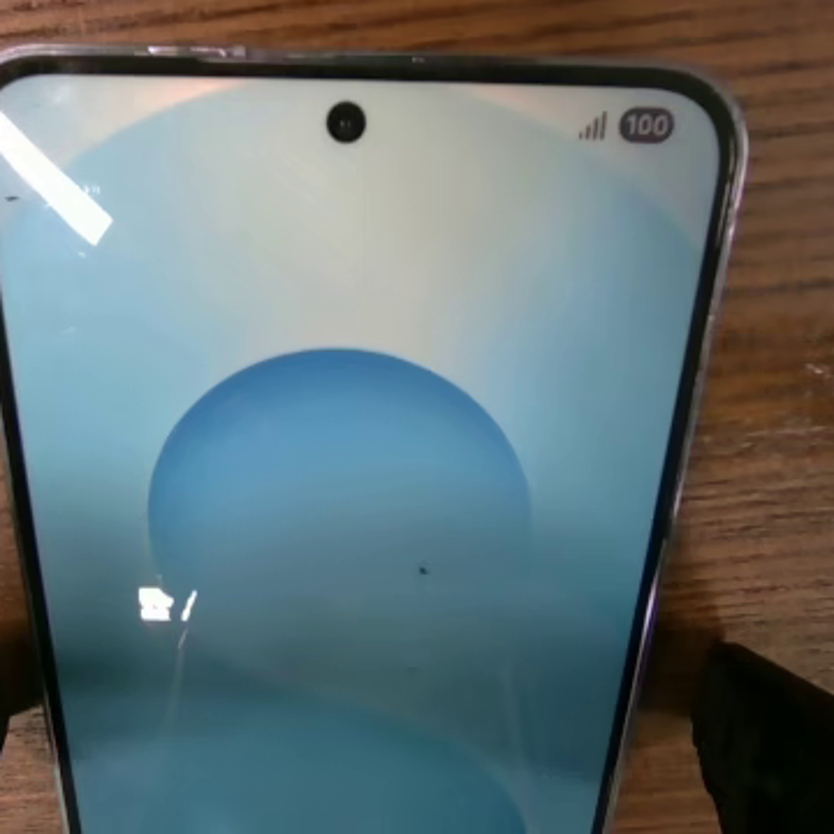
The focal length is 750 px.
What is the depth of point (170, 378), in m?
0.080
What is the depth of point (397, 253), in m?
0.075
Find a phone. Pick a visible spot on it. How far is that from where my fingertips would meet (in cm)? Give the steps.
Where the fingertips would meet: pixel (350, 685), depth: about 9.5 cm
Phone: pixel (348, 265), depth: about 7.5 cm
Forward = object depth - fingertip depth = 7.5 - 9.5 = -2.0 cm
Right of the fingertips: about 0.0 cm
Down from the fingertips: about -4.9 cm
Distance = sqrt(forward^2 + right^2 + down^2) = sqrt((-2.0)^2 + 0.0^2 + (-4.9)^2) = 5.3 cm
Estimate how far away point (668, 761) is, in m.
0.102
